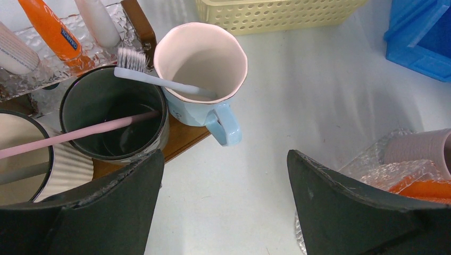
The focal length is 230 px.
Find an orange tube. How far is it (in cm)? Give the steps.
Position in the image: (57, 35)
Endpoints: (44, 41), (64, 24)
Apparent size = sqrt((64 - 44)**2 + (41 - 24)**2) = 26 px
Real size ~ 2.5 cm
Depth = focal length * real size / apparent size = 230 * 2.5 / 26 = 22.1 cm
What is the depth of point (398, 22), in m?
0.413
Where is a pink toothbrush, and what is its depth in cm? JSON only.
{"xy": [111, 125], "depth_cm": 21.9}
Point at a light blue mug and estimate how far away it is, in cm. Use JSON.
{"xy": [201, 58], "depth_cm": 25.1}
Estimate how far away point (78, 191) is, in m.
0.084
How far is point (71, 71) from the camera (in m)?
0.257
